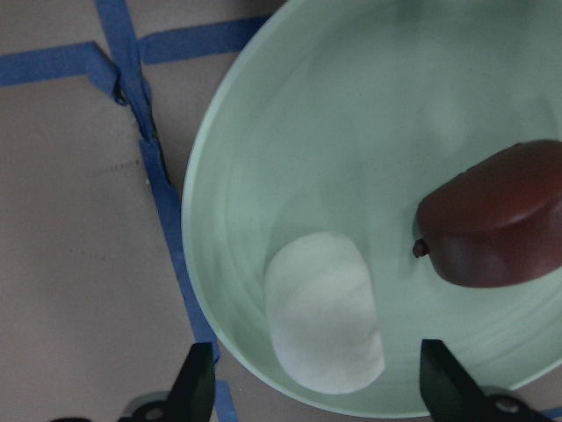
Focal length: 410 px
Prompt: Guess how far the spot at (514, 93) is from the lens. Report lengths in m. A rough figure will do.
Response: Its depth is about 0.16 metres.

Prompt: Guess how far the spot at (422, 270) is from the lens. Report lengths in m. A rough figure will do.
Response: Its depth is about 0.19 metres.

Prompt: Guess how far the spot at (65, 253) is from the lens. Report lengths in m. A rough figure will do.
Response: Its depth is about 0.17 metres.

